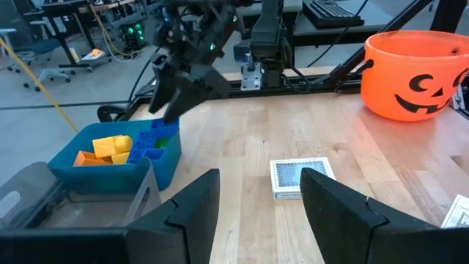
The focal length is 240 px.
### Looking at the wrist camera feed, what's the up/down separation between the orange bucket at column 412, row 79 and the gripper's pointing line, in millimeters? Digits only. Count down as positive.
-7

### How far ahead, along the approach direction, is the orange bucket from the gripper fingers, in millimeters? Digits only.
304

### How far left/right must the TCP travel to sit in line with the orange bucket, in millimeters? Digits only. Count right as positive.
283

